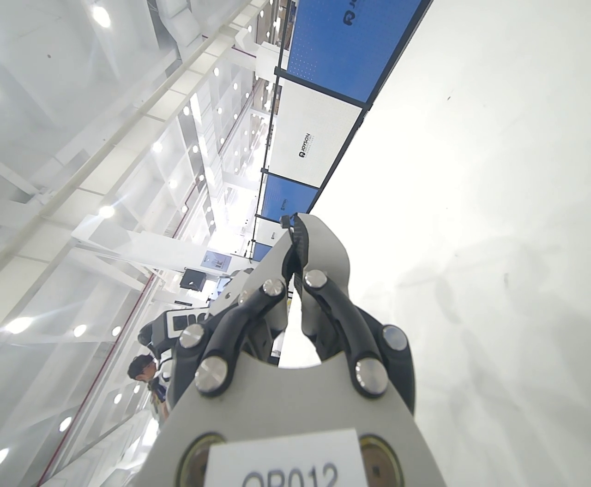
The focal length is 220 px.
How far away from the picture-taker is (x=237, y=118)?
300.81 inches

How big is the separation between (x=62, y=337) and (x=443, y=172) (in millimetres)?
7974

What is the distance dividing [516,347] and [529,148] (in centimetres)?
11.0

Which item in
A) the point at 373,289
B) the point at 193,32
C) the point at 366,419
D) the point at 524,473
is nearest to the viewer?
the point at 366,419

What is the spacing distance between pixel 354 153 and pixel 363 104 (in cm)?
224.1

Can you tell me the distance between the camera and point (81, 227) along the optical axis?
4891 mm

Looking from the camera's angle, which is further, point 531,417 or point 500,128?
point 500,128

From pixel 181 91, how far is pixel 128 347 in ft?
26.41

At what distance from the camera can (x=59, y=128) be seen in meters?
4.41

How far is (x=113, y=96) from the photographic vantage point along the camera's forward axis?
5.21 meters

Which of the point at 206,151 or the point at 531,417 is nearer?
the point at 531,417

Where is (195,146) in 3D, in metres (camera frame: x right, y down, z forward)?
(-3.588, -3.113, 7.229)

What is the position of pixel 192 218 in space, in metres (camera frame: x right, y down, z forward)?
(-3.612, -0.568, 7.090)

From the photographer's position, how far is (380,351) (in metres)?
0.07

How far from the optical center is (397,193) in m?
0.24

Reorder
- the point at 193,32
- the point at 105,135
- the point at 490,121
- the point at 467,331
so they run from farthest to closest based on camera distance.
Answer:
the point at 193,32 > the point at 105,135 > the point at 490,121 > the point at 467,331

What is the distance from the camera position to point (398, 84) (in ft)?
1.05

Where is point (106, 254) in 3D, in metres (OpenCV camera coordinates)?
(-4.971, 0.504, 5.299)

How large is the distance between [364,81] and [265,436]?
2635mm

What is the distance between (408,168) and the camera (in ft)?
0.76

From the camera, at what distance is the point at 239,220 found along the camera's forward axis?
731.3 centimetres

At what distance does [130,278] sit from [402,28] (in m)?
8.39
